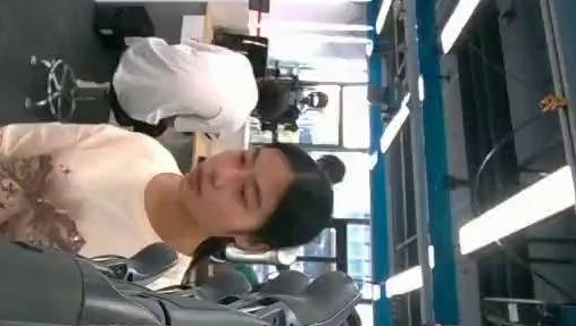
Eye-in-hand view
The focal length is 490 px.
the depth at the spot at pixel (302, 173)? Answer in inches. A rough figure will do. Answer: 27
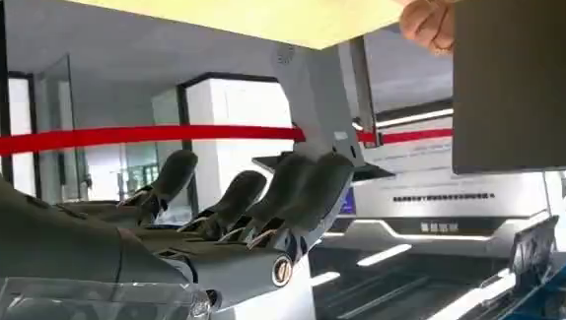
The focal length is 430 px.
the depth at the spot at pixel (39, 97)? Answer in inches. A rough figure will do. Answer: 119
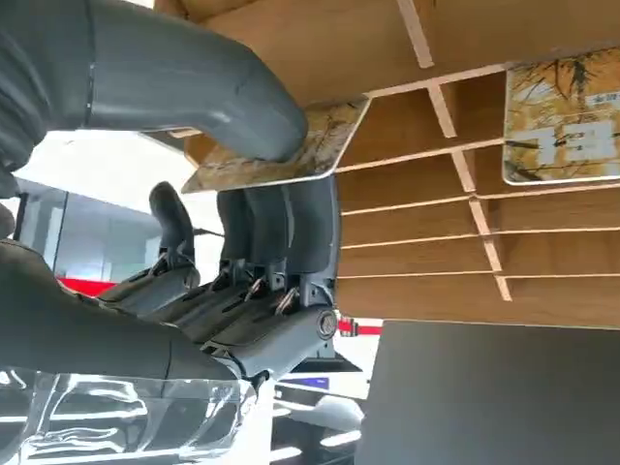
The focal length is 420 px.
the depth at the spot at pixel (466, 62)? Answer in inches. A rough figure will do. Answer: 4
